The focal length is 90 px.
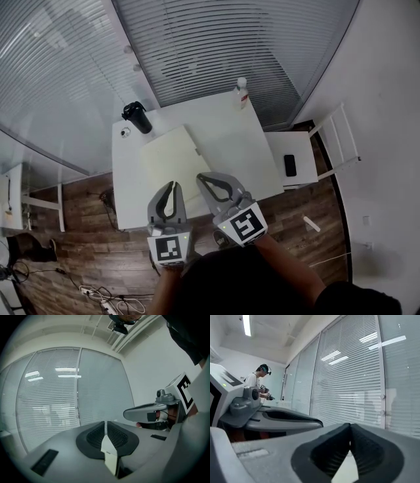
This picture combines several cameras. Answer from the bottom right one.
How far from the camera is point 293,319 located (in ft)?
8.240

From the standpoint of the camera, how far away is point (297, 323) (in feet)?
8.830

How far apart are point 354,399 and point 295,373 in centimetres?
227.7

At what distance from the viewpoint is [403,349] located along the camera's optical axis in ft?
1.165

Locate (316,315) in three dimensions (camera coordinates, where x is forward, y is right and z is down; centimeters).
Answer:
(196.5, -14.1, -224.9)

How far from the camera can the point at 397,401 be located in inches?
16.72

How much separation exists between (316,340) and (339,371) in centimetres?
115.4

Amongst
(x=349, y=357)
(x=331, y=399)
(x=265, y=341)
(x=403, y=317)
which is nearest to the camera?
(x=403, y=317)

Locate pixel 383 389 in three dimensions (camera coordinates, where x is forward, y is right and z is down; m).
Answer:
(0.502, 0.451, -0.047)

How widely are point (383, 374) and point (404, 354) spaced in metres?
0.208

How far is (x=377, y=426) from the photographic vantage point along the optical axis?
1.795ft

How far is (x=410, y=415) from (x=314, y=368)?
1.471m

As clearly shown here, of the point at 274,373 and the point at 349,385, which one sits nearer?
the point at 349,385

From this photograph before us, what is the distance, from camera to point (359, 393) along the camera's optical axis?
2.332ft

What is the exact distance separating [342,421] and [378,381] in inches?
20.55

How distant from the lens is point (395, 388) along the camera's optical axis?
435mm

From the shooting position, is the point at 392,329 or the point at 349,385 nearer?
the point at 392,329

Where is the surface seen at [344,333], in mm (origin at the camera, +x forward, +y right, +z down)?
(926, 331, -823)

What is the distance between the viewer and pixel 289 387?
309.1 centimetres

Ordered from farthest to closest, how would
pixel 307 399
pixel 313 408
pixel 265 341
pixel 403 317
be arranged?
pixel 265 341 > pixel 307 399 > pixel 313 408 > pixel 403 317

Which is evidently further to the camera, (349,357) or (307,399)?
(307,399)

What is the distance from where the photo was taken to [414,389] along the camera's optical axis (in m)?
0.326

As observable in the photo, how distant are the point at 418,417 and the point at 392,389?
0.243 m
